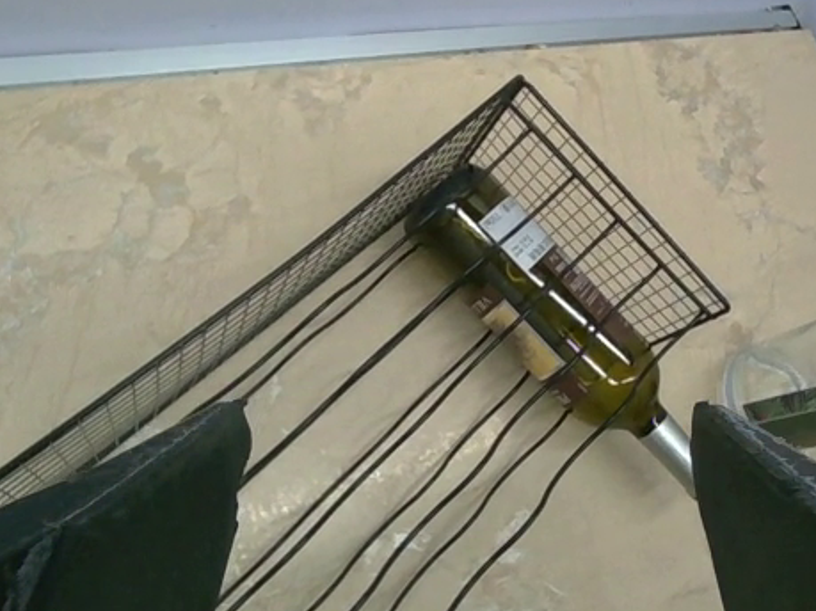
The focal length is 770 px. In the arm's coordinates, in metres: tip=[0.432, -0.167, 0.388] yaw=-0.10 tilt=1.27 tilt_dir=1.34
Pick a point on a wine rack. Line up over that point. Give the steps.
Wine rack: at (338, 286)
Going straight down, the gripper lands at: (257, 548)
Error right in the image ≈ 0.034 m
Error up in the image ≈ 0.176 m
Image right, in the arm's axes = (cos(yaw), sin(yaw)) = (cos(-0.10), sin(-0.10)) = (0.995, -0.100)
Image up, in the arm's axes = (-sin(yaw), cos(yaw)) = (0.100, 0.995)
Move = error right * image right + error up * image up = 0.034 * (0.995, -0.100) + 0.176 * (0.100, 0.995) = (0.051, 0.172) m
Target = tip + move = (0.432, -0.167) + (0.051, 0.172) = (0.483, 0.005) m
Length of the move = sqrt(0.051^2 + 0.172^2) = 0.179 m
Already lined up (within 0.02 m)? 0.179 >= 0.02, so no
